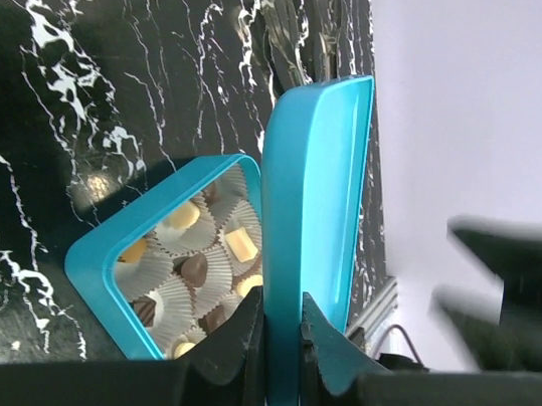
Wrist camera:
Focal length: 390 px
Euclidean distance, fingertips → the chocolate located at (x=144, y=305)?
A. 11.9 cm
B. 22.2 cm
B
